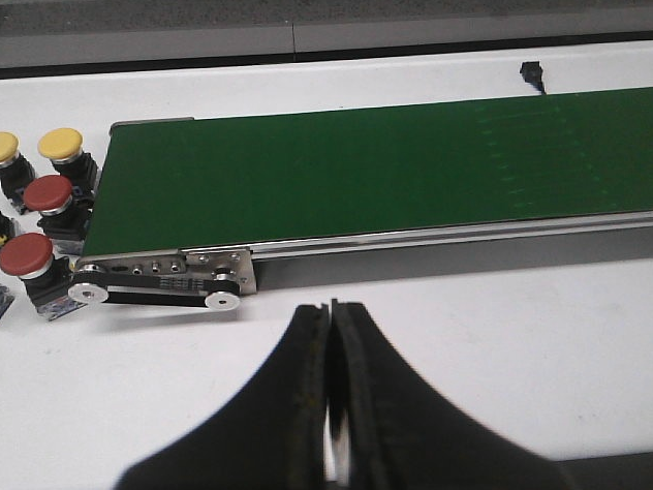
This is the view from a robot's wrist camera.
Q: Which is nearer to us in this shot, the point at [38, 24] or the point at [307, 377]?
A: point at [307, 377]
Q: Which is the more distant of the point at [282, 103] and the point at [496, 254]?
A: point at [282, 103]
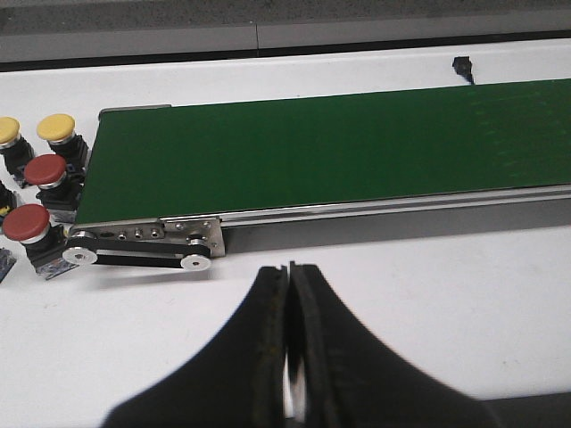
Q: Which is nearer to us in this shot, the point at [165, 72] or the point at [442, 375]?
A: point at [442, 375]
